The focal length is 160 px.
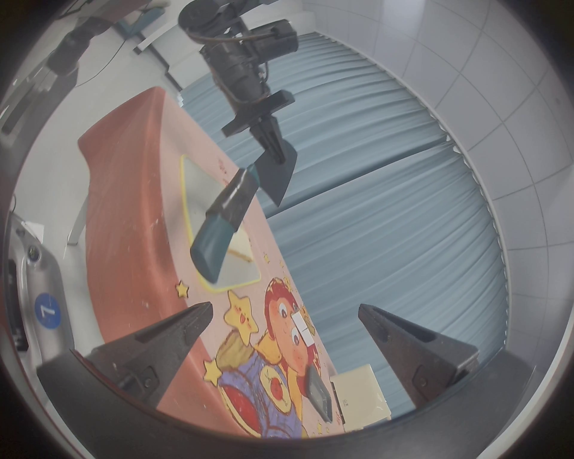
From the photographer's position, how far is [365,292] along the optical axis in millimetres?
1057

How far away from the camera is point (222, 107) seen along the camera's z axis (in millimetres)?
1579

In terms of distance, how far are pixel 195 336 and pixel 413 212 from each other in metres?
1.511

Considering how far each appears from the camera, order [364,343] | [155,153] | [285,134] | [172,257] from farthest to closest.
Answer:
[285,134]
[364,343]
[155,153]
[172,257]

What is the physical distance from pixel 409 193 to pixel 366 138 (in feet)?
2.055

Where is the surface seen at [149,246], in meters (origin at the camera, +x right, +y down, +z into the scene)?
(-0.139, 0.017, 0.125)

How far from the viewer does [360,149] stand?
119.5 centimetres

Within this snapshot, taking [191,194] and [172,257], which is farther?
[191,194]

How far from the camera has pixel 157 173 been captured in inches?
6.54

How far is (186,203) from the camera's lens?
210 mm

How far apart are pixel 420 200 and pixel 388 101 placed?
1.186 metres

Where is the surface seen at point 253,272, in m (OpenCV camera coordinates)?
(-0.073, 0.095, 0.329)

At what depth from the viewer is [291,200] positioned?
48.70 inches

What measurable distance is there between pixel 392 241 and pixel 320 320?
0.831m

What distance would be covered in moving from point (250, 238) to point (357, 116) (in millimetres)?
1629

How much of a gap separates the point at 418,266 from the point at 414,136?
124.3 centimetres

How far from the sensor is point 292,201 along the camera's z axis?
1.236 metres

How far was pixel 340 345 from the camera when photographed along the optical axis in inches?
40.13

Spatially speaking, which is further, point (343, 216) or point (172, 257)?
point (343, 216)

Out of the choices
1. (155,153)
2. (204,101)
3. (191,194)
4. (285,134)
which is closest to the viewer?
(155,153)

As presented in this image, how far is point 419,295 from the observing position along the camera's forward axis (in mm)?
963

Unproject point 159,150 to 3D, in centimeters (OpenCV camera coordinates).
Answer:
(-19.6, -12.2, 18.1)

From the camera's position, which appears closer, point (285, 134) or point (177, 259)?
point (177, 259)
